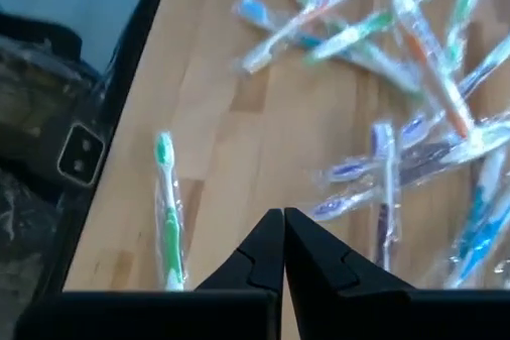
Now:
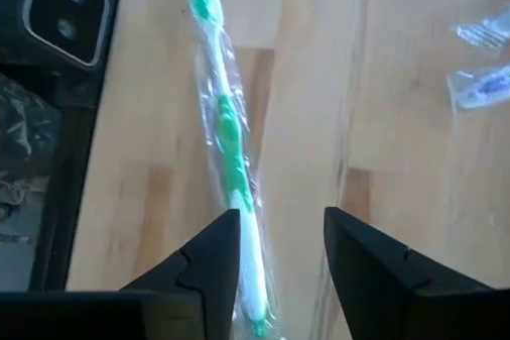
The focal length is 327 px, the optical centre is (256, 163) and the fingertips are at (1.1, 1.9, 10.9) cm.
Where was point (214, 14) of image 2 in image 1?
[168, 161]
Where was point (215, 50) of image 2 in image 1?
[168, 181]
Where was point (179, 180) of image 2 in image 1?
[137, 261]
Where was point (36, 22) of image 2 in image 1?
[63, 164]
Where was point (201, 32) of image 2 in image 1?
[160, 170]
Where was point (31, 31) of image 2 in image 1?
[59, 170]
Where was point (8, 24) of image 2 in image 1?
[48, 166]
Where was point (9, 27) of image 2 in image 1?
[49, 169]
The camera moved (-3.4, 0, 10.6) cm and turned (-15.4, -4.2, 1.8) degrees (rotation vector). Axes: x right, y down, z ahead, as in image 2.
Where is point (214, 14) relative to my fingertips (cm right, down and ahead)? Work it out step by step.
In image 1: (168, 161)
Lens distortion: small
With the camera's turn undone = (168, 161) rotated by (15.4, 4.2, -1.8) degrees = (189, 74)
Parallax in y = 74 - 14 = 60 px
Pixels from centre = 74 - 163 = -89 px
Depth = (focal length · move down - pixels from centre · move ahead) / parallax = (327 · 0 - (-89) · 10.6) / 60 = (0 - (-943.4)) / 60 = 943.4 / 60 = 15.7 cm
Right of the camera = (x - centre x) · depth / focal length = (214 - 256) · 15.7 / 327 = -2.0 cm
Down from the camera = (y - centre y) · depth / focal length = (14 - 163) · 15.7 / 327 = -7.2 cm
From the fingertips = (right, down, depth) - fingertips = (-2.0, -7.2, 15.7) - (1.1, 1.9, 10.9) = (-3.1, -9.1, 4.8) cm
Between the fingers? no
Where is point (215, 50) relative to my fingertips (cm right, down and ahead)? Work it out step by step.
In image 1: (168, 181)
Lens distortion: small
With the camera's turn undone = (168, 181) rotated by (15.4, 4.2, -1.8) degrees = (191, 95)
Parallax in y = 95 - 50 = 45 px
Pixels from centre = 95 - 163 = -68 px
Depth = (focal length · move down - pixels from centre · move ahead) / parallax = (327 · 0 - (-68) · 10.6) / 45 = (0 - (-720.8)) / 45 = 720.8 / 45 = 16.0 cm
Right of the camera = (x - centre x) · depth / focal length = (215 - 256) · 16.0 / 327 = -2.0 cm
Down from the camera = (y - centre y) · depth / focal length = (50 - 163) · 16.0 / 327 = -5.5 cm
From the fingertips = (right, down, depth) - fingertips = (-2.0, -5.5, 16.0) - (1.1, 1.9, 10.9) = (-3.1, -7.4, 5.1) cm
Between the fingers? no
